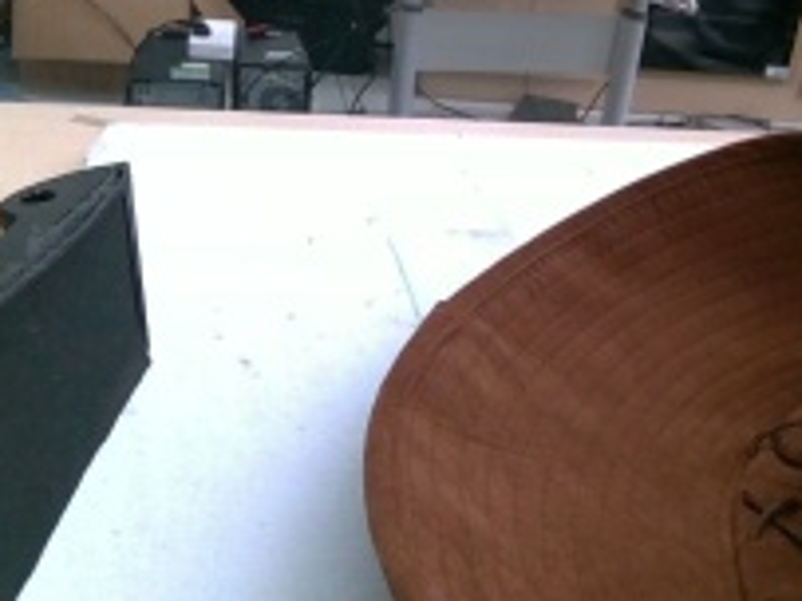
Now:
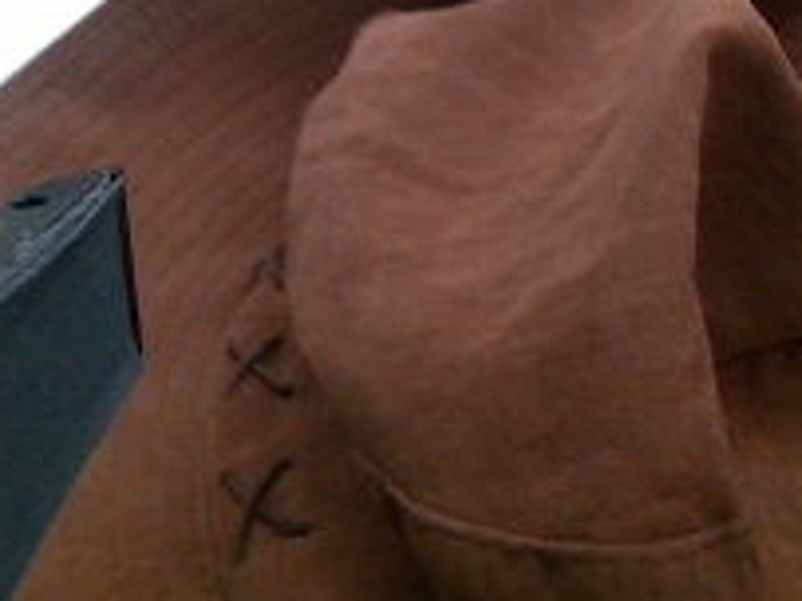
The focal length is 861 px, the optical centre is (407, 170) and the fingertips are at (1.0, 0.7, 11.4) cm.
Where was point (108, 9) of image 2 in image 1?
[626, 194]
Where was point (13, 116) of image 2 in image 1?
[547, 262]
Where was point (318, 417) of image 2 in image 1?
out of view
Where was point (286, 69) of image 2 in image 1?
[765, 276]
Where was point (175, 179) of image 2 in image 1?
[669, 346]
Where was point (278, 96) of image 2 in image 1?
[757, 297]
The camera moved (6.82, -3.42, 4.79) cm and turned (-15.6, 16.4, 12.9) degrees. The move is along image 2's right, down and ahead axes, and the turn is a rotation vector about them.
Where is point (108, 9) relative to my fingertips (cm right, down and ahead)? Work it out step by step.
Same point in image 1: (626, 194)
Lens distortion: small
Corrected for the turn = (626, 194) rotated by (15.6, -16.4, -12.9) degrees = (352, -64)
Shift in x = 352 - 108 = 244 px
Pixels from centre = 352 - 407 = -55 px
Depth = (focal length · move right - pixels from centre · move ahead) / shift = (861 · 6.82 - (-55) · 4.79) / 244 = (5872.02 - (-263.45)) / 244 = 6135.47 / 244 = 25.1 cm
Right of the camera = (x - centre x) · depth / focal length = (108 - 407) · 25.1 / 861 = -8.7 cm
Down from the camera = (y - centre y) · depth / focal length = (9 - 170) · 25.1 / 861 = -4.7 cm
Offset = (right, down, depth) - fingertips = (-8.7, -4.7, 25.1) - (1.0, 0.7, 11.4) = (-9.7, -5.4, 13.7) cm
If I closed now, would that point be between the fingertips? no
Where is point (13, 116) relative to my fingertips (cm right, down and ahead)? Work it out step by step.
Same point in image 1: (547, 262)
Lens distortion: small
Corrected for the turn = (547, 262) rotated by (15.6, -16.4, -12.9) degrees = (290, 21)
Shift in x = 290 - 13 = 277 px
Pixels from centre = 290 - 407 = -117 px
Depth = (focal length · move right - pixels from centre · move ahead) / shift = (861 · 6.82 - (-117) · 4.79) / 277 = (5872.02 - (-560.43)) / 277 = 6432.45 / 277 = 23.2 cm
Right of the camera = (x - centre x) · depth / focal length = (13 - 407) · 23.2 / 861 = -10.6 cm
Down from the camera = (y - centre y) · depth / focal length = (116 - 170) · 23.2 / 861 = -1.5 cm
Offset = (right, down, depth) - fingertips = (-10.6, -1.5, 23.2) - (1.0, 0.7, 11.4) = (-11.6, -2.2, 11.8) cm
If I closed now, would that point be between the fingertips? no
